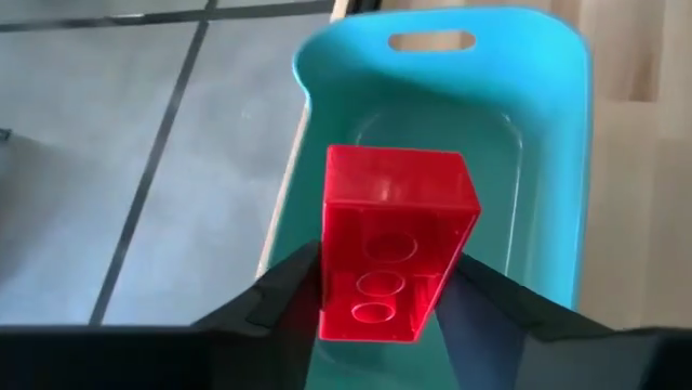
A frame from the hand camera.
Report the horizontal and vertical correction that brings the gripper in line with the red block @ 395,244. Report lengths in mm.
Answer:
Right 0mm, then up 20mm.
how far away is the red block @ 395,244 from the camera in this shot
Report lengths in mm.
Answer:
77mm.
